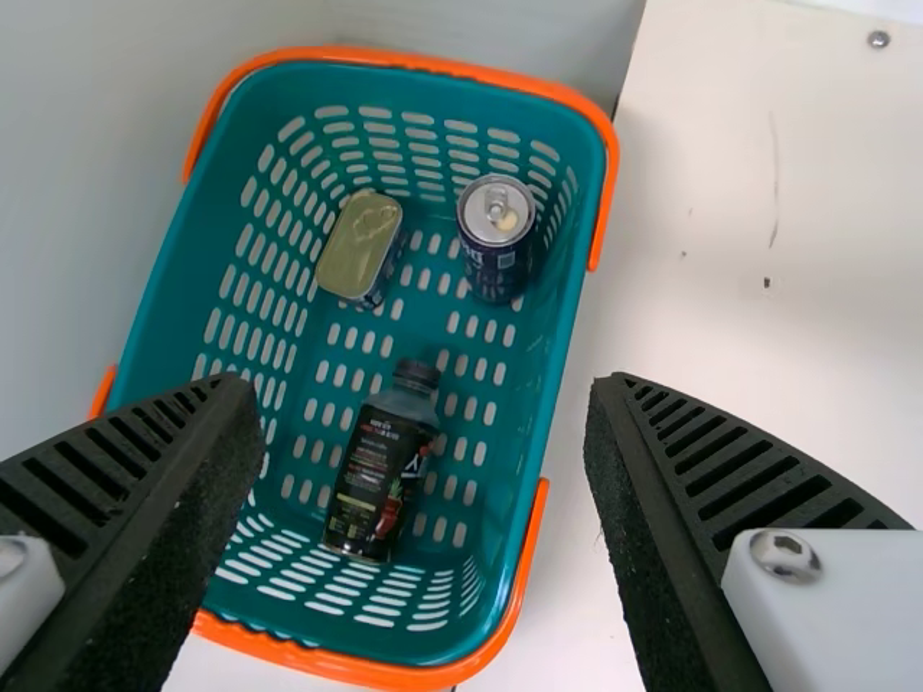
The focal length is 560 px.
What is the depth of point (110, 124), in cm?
38.0
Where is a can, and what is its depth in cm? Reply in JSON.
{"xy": [496, 240], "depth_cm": 38.5}
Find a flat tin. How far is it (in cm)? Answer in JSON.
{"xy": [361, 248], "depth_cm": 50.3}
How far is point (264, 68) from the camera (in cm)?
38.4
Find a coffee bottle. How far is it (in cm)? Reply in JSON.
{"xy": [381, 469], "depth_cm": 44.1}
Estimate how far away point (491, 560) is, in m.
0.335
